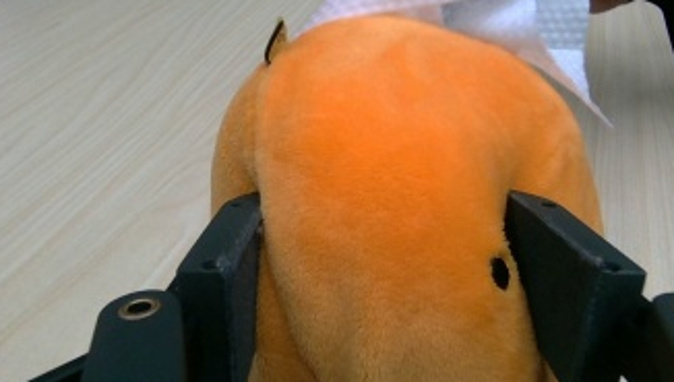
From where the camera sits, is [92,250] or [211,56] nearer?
[92,250]

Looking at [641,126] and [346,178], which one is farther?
[641,126]

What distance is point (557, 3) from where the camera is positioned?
165mm

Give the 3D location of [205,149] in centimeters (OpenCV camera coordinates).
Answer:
(-7.4, -2.3, 25.5)

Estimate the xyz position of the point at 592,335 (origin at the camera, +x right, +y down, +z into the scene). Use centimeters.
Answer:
(3.7, 2.1, 6.4)

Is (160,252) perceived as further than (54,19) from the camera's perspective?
No

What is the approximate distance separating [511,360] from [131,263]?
0.17 m

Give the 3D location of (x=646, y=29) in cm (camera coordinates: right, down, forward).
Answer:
(23.0, -12.0, 32.7)

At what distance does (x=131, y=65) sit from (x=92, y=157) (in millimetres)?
106

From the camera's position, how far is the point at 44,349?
0.17m

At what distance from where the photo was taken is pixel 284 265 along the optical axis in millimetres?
77

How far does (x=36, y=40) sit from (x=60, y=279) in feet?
0.90

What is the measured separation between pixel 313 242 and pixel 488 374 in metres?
0.04

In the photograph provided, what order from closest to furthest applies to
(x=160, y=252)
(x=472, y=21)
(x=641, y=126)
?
(x=472, y=21) → (x=160, y=252) → (x=641, y=126)

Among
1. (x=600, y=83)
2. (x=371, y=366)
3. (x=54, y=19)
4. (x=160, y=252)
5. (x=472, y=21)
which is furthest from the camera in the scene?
(x=54, y=19)

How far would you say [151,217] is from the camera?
0.22m

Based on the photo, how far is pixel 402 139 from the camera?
0.270 feet

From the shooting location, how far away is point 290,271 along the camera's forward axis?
76 mm

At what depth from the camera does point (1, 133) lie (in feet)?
0.92

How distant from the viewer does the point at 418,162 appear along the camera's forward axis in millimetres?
80

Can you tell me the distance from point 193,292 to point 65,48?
37.4cm

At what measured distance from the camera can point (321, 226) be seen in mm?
76
